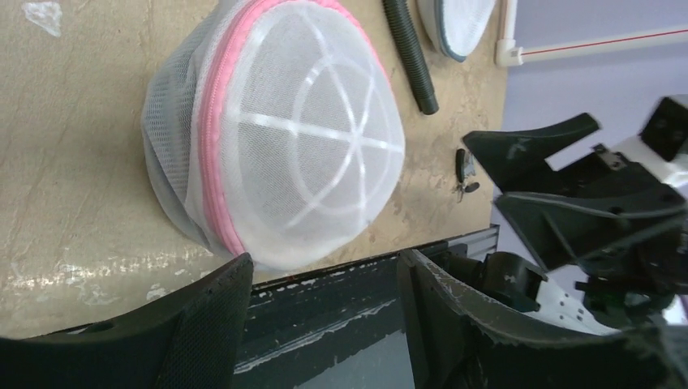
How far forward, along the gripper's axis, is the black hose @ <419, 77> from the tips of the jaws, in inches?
13.0in.
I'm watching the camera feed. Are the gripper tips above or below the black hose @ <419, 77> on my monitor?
Below.
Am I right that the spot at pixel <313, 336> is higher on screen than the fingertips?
No.
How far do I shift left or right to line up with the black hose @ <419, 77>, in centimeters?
9.7cm to the right.
